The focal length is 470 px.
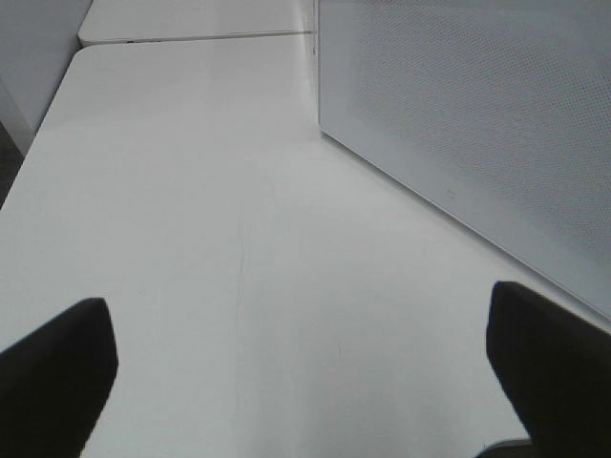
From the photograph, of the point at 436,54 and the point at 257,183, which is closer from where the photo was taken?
the point at 436,54

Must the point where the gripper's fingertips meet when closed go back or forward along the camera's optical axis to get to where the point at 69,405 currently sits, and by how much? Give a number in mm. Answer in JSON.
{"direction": "back", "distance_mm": 22}

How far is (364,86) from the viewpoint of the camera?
17.77 inches

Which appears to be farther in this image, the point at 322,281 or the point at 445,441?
the point at 322,281

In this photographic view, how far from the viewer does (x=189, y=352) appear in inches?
15.11

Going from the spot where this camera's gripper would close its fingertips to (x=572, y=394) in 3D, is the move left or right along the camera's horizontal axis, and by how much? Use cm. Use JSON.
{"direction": "right", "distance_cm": 5.0}

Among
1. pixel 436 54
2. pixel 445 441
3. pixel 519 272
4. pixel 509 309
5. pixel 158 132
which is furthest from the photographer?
pixel 158 132

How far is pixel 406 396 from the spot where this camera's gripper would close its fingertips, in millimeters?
266

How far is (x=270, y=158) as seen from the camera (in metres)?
0.529

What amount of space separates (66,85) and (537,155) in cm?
59.5

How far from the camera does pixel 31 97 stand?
0.586 m

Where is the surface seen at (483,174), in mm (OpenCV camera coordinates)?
(151, -29, 396)

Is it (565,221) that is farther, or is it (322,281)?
(322,281)

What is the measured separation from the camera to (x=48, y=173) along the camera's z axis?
53.6cm

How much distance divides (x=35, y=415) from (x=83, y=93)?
0.627 metres

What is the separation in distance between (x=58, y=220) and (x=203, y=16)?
0.424 m

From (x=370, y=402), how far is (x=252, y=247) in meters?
0.176

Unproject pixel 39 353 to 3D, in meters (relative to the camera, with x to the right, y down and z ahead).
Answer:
(-0.050, 0.028, 0.091)

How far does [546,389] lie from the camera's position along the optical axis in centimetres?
9.8

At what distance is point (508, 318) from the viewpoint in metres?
0.111

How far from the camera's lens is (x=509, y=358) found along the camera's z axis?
11.2 centimetres

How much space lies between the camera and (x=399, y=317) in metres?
0.394

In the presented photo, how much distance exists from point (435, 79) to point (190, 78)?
0.376 meters

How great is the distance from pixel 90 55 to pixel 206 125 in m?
0.260

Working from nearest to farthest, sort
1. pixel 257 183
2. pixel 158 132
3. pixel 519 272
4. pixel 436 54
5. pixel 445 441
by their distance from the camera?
pixel 445 441
pixel 436 54
pixel 519 272
pixel 257 183
pixel 158 132

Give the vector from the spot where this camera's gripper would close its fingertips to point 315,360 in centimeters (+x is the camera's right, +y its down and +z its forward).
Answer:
(0.9, 8.9, 25.3)

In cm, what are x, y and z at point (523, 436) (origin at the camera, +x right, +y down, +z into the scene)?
(15.3, 15.9, 33.0)
